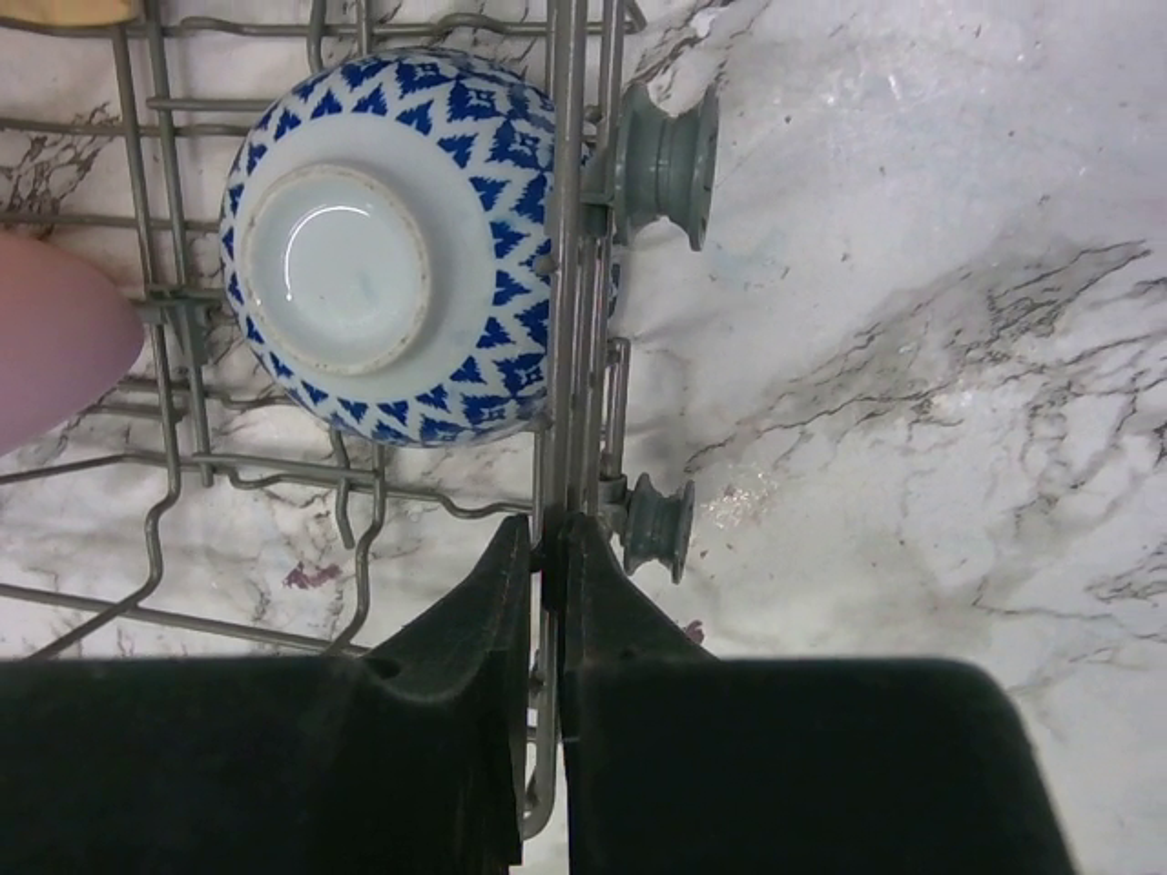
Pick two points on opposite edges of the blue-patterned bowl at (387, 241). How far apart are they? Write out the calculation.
True size ≈ 9.5 cm
Opposite edges: (379, 439), (391, 51)
Apparent size = sqrt((391 - 379)^2 + (439 - 51)^2) = 388 px
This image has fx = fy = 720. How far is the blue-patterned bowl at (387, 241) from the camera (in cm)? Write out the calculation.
Distance from the camera = focal length * true size / apparent size = 720 * 9.5 / 388 = 17.6 cm
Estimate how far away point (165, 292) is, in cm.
24.6
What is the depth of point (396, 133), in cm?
16.0
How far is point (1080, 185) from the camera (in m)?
0.18
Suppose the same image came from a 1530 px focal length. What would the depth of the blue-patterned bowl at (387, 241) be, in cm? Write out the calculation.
Distance from the camera = focal length * true size / apparent size = 1530 * 9.5 / 388 = 37.5 cm
